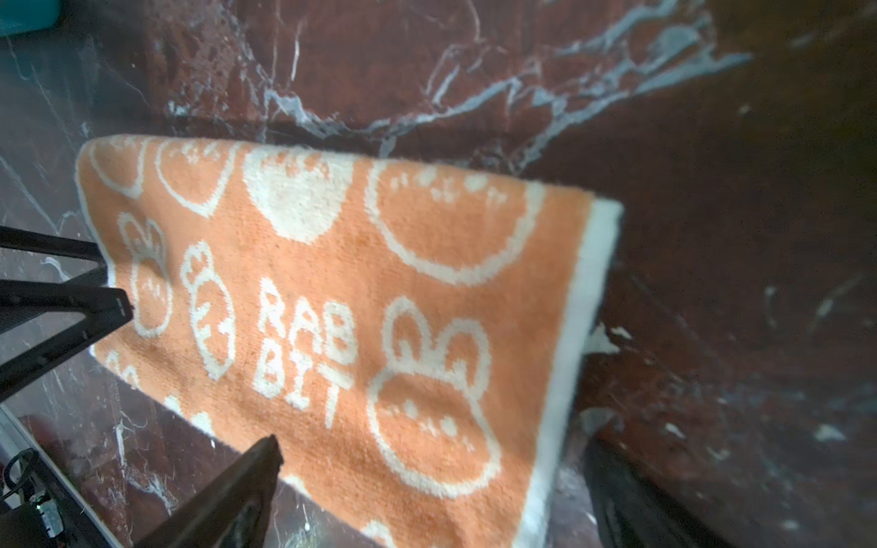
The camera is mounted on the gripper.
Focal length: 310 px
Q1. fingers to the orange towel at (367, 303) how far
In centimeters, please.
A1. 4.8 cm.

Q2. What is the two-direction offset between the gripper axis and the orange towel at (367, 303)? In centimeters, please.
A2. 2.0 cm to the left, 3.1 cm up.

